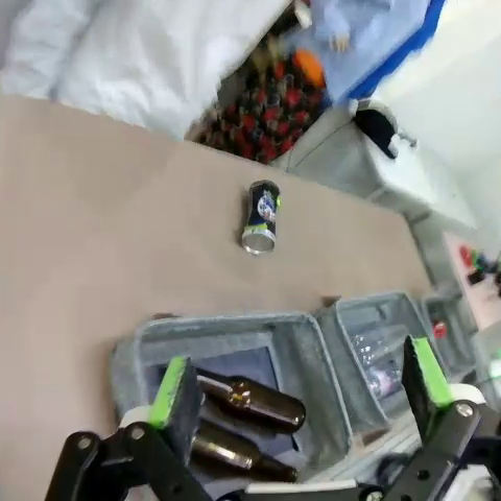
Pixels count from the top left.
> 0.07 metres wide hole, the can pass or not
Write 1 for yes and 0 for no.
1
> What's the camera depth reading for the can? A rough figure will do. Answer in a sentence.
It's roughly 0.60 metres from the lens.
